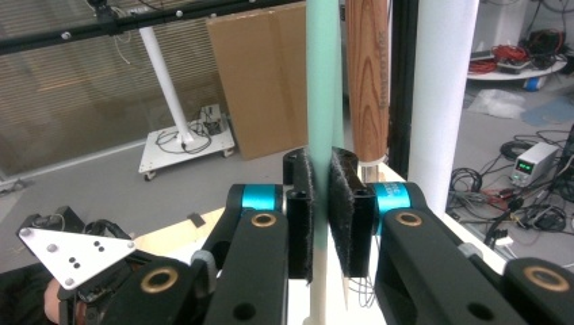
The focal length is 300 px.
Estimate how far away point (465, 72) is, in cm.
11.1
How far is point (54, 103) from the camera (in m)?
2.20
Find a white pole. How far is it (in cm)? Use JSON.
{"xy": [447, 16], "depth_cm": 10.0}
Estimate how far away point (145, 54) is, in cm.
224.0
